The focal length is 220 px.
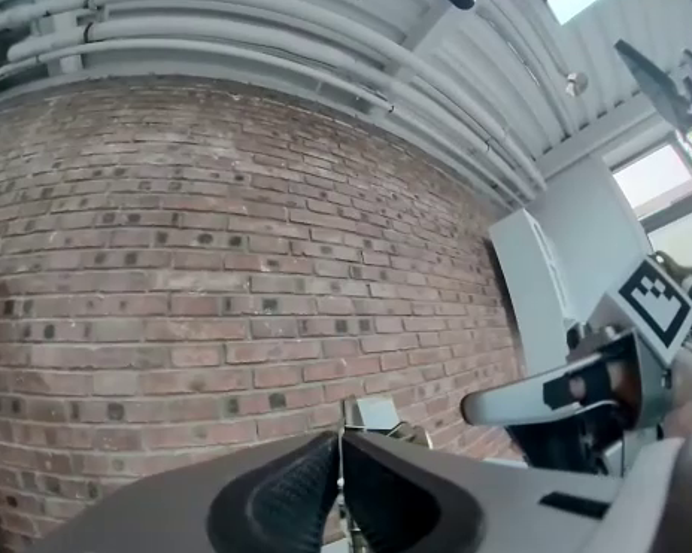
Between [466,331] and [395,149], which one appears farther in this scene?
[395,149]

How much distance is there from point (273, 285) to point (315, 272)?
0.132 m

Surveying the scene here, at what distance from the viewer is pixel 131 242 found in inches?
16.92

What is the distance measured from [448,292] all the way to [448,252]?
234mm

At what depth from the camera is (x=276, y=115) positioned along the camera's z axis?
0.892m

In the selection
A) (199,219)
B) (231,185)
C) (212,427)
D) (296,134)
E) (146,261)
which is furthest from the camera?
(296,134)

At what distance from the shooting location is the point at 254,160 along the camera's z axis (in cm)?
72.0

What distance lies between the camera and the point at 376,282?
74.7cm

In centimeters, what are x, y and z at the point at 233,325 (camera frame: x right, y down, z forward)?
(-26.3, 10.9, 47.7)

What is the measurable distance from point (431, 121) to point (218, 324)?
62.88 inches

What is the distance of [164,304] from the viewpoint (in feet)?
1.373

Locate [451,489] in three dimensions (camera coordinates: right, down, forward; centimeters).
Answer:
(3.1, 5.9, 4.3)

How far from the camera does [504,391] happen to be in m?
0.126

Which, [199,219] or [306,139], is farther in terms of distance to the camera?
[306,139]

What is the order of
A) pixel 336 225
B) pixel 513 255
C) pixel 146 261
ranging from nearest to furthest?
pixel 146 261, pixel 336 225, pixel 513 255

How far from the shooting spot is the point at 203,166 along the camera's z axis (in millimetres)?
615

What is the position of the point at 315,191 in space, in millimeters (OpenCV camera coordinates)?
(-105, -303, 787)

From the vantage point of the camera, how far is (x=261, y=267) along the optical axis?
0.573 m

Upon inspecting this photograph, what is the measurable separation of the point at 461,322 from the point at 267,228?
845mm

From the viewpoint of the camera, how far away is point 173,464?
28.3 centimetres

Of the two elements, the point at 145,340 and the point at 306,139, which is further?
the point at 306,139

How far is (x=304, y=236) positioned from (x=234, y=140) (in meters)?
0.461

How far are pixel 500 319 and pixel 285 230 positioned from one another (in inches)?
47.11
